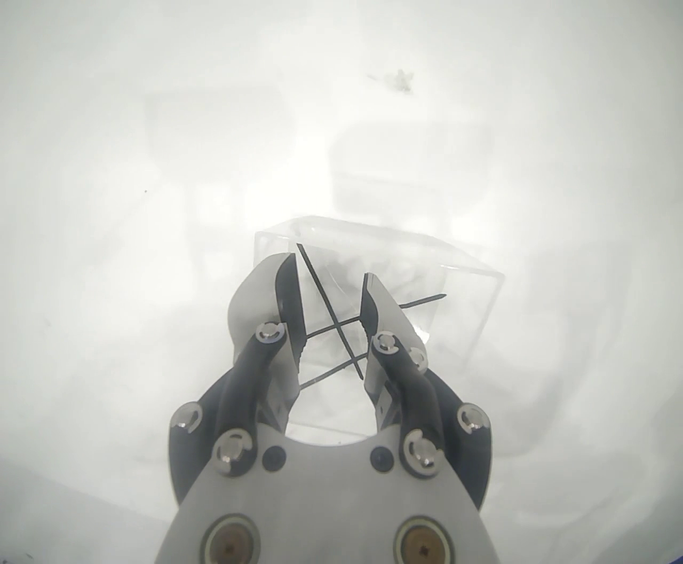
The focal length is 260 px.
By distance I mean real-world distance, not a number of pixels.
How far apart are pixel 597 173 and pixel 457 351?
0.381 ft

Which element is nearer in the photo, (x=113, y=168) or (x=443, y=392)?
(x=443, y=392)

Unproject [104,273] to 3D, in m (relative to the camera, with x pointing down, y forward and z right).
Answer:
(-0.006, 0.161, -0.149)

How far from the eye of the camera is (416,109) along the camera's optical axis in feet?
0.38

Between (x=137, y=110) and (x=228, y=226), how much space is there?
7.5 centimetres

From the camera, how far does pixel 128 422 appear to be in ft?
0.68

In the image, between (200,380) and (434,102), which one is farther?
(200,380)

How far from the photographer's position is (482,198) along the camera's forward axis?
12.5 centimetres

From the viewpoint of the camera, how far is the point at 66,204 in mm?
148

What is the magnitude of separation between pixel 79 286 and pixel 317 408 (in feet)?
0.61

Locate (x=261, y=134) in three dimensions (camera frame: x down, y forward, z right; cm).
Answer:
(-7.3, 12.5, -3.5)

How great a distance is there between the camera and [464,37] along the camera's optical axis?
103mm

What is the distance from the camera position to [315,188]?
13.1 centimetres

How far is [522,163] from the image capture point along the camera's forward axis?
118 millimetres

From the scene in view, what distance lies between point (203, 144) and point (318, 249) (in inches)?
3.16

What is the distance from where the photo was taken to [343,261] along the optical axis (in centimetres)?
14.2

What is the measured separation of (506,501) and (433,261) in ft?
0.71

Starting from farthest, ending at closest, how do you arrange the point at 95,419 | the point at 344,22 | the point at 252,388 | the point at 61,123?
the point at 95,419, the point at 61,123, the point at 344,22, the point at 252,388

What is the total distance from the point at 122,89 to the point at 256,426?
0.17m

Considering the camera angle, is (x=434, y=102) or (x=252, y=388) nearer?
(x=252, y=388)

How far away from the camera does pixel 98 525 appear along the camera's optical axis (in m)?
0.29

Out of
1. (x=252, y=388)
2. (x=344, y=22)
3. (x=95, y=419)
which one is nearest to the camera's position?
(x=252, y=388)

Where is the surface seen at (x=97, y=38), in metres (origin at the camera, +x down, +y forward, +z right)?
(-0.127, 0.115, -0.122)
